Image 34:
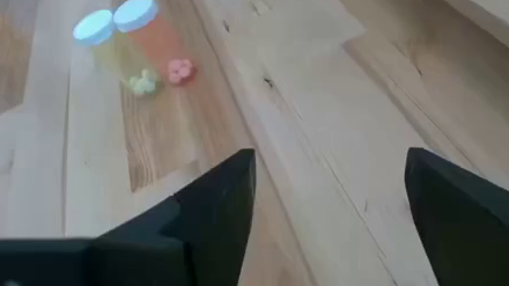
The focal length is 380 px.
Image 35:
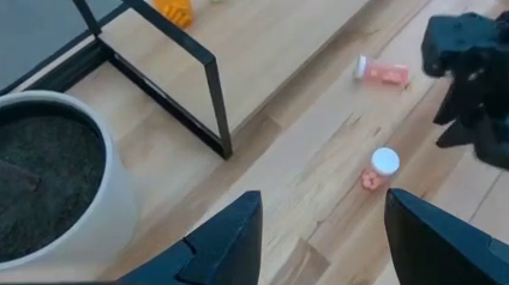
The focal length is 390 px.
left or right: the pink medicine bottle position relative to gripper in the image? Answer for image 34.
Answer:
Left
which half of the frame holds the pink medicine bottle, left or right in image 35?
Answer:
Right
